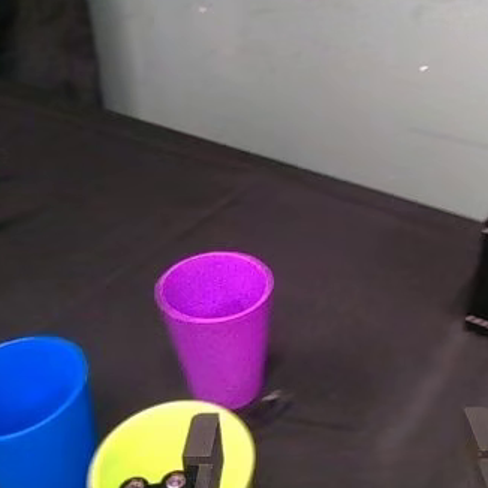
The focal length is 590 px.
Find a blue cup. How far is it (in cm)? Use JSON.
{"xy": [17, 406], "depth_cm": 30.8}
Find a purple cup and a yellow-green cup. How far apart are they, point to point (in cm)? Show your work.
Purple cup: pixel (213, 297), depth ≈ 37.2 cm
Yellow-green cup: pixel (145, 443), depth ≈ 25.4 cm
Gap across the image ≈ 5.5 cm
Depth gap = 37.2 − 25.4 = 11.8 cm
Total distance = √(gap across the image² + depth gap²) = √(5.5² + 11.8²) = 13.0 cm
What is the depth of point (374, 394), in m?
0.372
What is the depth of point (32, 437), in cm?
25.1
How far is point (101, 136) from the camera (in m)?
0.708
